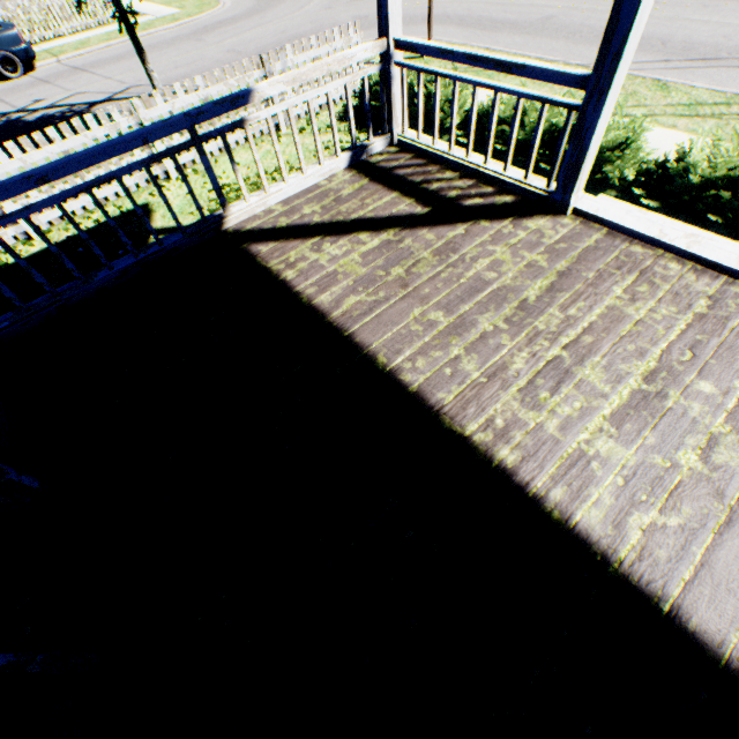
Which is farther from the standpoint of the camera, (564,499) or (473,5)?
(473,5)

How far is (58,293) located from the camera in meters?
3.46

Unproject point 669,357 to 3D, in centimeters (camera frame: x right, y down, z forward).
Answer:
(212, -9, 261)

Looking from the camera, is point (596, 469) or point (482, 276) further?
point (482, 276)

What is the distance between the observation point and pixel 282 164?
4.15 metres

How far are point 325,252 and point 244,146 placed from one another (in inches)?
223

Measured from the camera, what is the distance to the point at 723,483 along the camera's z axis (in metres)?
2.09

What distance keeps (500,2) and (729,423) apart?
53.0ft

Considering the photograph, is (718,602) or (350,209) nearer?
(718,602)

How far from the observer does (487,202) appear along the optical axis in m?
3.93

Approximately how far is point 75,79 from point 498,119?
46.0 feet

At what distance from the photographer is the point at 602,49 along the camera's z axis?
2.74 meters

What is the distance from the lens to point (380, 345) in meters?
2.92

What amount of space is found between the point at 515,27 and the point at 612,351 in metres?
12.8

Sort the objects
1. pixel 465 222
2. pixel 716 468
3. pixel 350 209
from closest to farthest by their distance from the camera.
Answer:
1. pixel 716 468
2. pixel 465 222
3. pixel 350 209

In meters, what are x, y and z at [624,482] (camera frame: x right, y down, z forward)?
(1.48, 0.65, 2.15)

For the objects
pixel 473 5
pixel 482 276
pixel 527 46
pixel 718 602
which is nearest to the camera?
pixel 718 602

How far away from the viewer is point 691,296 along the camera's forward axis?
2916 mm

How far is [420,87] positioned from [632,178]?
309 centimetres

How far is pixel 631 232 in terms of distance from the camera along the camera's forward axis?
3354 mm

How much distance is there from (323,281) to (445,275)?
3.65 feet

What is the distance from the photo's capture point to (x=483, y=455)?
7.62 feet

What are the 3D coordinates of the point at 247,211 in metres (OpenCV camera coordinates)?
(-1.38, -1.78, 4.17)
